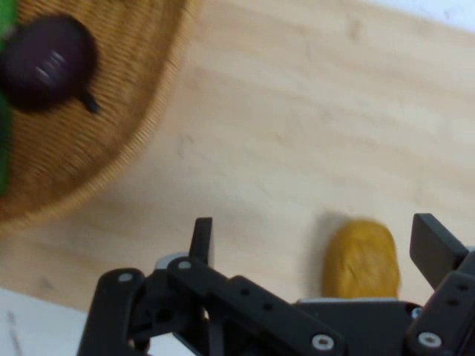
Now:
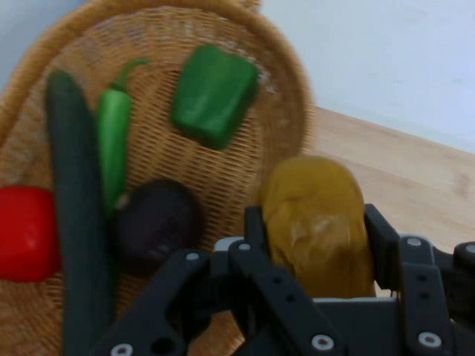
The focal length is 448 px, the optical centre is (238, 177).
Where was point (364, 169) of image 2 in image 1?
[263, 16]
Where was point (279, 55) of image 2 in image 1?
out of view
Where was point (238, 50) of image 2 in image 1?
out of view
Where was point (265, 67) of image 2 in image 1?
out of view
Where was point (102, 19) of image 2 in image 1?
out of view
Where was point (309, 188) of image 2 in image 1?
out of view
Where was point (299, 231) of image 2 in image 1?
out of view
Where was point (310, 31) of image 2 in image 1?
out of view
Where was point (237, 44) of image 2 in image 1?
out of view
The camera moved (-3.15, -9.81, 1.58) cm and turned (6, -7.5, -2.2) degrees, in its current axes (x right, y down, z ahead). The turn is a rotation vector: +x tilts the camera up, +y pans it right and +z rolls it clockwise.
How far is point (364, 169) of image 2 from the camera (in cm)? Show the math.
Match in image 1: (263, 16)
Lens distortion: small
Corrected for the turn = (263, 16) rotated by (-6, 7.5, 2.2) degrees = (326, 67)
Parallax in y = 67 - 169 = -102 px
Pixels from centre = 67 - 177 = -110 px
Depth = (focal length × move down - pixels from centre × move ahead) / parallax = (448 × (-9.81) - (-110) × 1.58) / (-102) = (-4394.88 - (-173.8)) / (-102) = -4221.08 / (-102) = 41.4 cm
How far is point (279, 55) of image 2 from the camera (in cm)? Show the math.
Match in image 1: out of view, so can't triangulate
Depth ≈ 39.0 cm
